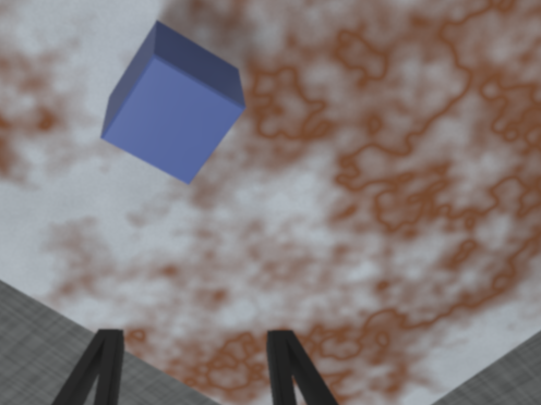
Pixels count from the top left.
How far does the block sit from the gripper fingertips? It measures 0.093 m.
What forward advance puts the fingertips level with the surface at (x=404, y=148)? The surface at (x=404, y=148): 0.125 m.
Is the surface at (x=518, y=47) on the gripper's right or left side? Should be right.
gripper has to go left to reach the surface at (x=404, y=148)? no
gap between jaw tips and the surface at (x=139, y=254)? The fingertips are 0.147 m from the surface at (x=139, y=254).
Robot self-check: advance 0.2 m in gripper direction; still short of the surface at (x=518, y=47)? no
